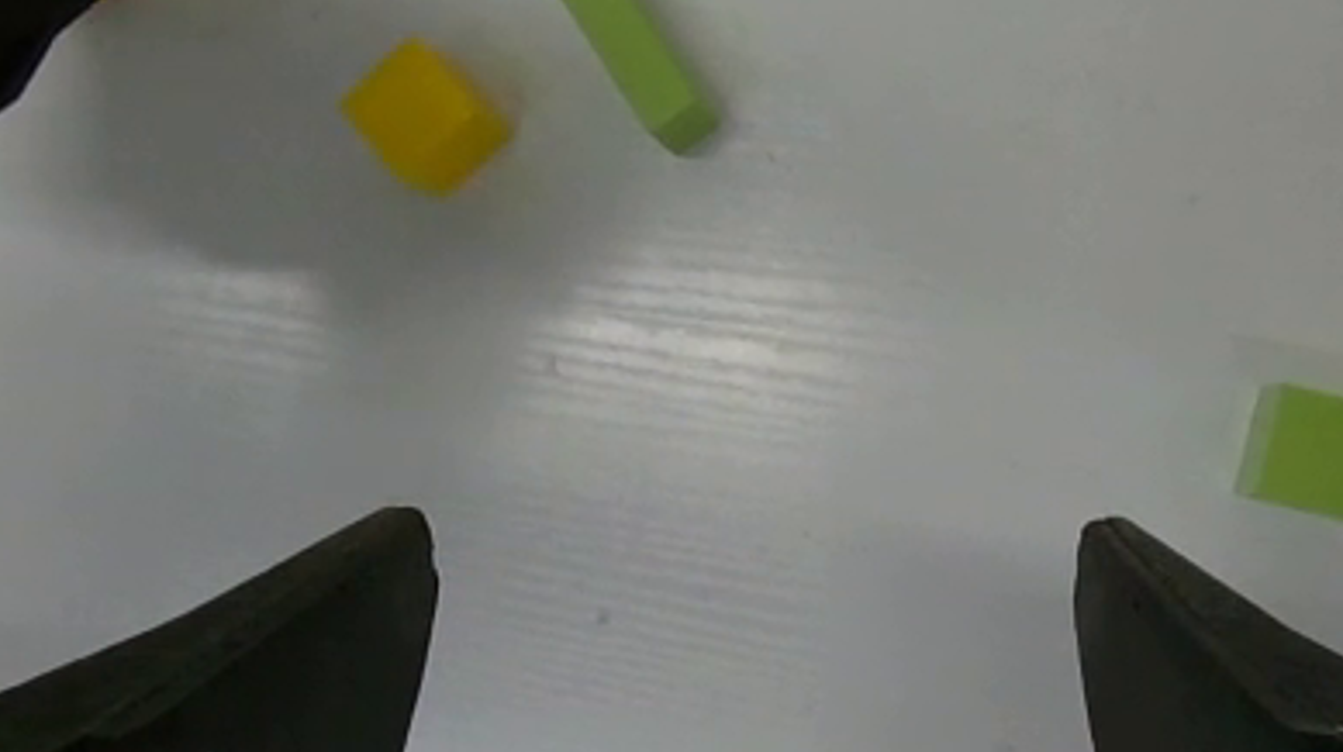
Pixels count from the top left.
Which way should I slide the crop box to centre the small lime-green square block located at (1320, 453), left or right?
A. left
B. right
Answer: B. right
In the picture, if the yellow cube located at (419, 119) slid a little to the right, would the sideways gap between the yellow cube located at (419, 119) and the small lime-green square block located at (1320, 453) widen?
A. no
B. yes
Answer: A. no
